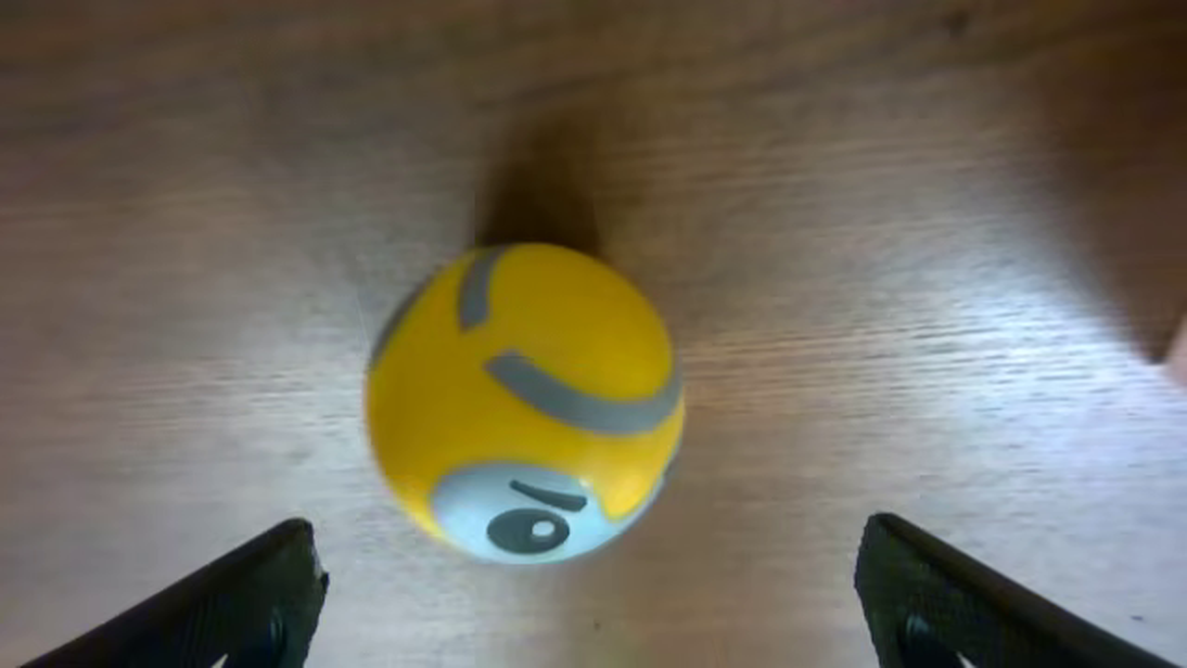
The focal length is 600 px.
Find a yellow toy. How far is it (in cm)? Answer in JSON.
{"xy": [525, 390], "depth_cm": 8.9}
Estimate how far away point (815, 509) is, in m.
0.168
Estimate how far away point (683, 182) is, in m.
0.121
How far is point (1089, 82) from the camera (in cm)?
10.6
